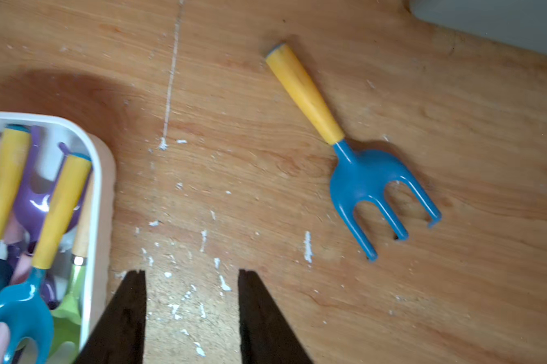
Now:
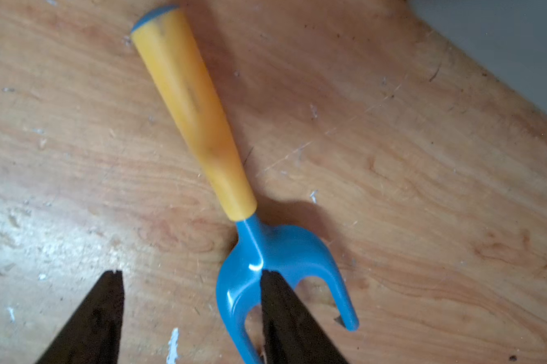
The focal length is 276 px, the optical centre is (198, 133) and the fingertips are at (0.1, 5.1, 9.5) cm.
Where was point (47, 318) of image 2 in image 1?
[231, 219]
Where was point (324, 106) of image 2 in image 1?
[377, 80]
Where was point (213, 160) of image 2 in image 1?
[312, 107]
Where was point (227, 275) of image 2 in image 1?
[334, 188]
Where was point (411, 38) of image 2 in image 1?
[425, 33]
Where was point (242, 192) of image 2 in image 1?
[332, 125]
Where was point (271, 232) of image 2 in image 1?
[359, 154]
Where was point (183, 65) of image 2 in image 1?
[292, 65]
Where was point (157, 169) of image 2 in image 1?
[282, 127]
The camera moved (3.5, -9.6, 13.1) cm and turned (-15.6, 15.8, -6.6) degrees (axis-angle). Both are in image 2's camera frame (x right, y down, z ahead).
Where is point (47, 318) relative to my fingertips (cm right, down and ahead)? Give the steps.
In image 1: (231, 219)
Lens distortion: small
Corrected for the turn = (231, 219) rotated by (15.6, -15.8, 6.6) degrees = (149, 140)
Parallax in y = 140 - 318 = -178 px
Pixels from centre = 140 - 133 = 7 px
Depth = (focal length × move down - pixels from centre × move ahead) / parallax = (276 × (-9.6) - 7 × 13.1) / (-178) = (-2649.6 - 91.7) / (-178) = -2741.3 / (-178) = 15.4 cm
Right of the camera ≈ -8.4 cm
Down from the camera ≈ 9.7 cm
From the fingertips = (right, down, depth) - fingertips = (-8.4, 9.7, 15.4) - (0.1, 5.1, 9.5) = (-8.5, 4.6, 5.9) cm
If I closed now, would that point be between the fingertips? no
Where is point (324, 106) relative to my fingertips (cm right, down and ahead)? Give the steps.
In image 1: (377, 80)
Lens distortion: small
Corrected for the turn = (377, 80) rotated by (15.6, -15.8, 6.6) degrees = (301, 25)
Parallax in y = 25 - 106 = -81 px
Pixels from centre = 25 - 133 = -108 px
Depth = (focal length × move down - pixels from centre × move ahead) / parallax = (276 × (-9.6) - (-108) × 13.1) / (-81) = (-2649.6 - (-1414.8)) / (-81) = -1234.8 / (-81) = 15.2 cm
Right of the camera = (x - centre x) × depth / focal length = (324 - 198) × 15.2 / 276 = 6.9 cm
Down from the camera = (y - centre y) × depth / focal length = (106 - 133) × 15.2 / 276 = -1.5 cm
From the fingertips = (right, down, depth) - fingertips = (6.9, -1.5, 15.2) - (0.1, 5.1, 9.5) = (6.8, -6.6, 5.7) cm
If I closed now, would that point be between the fingertips? no
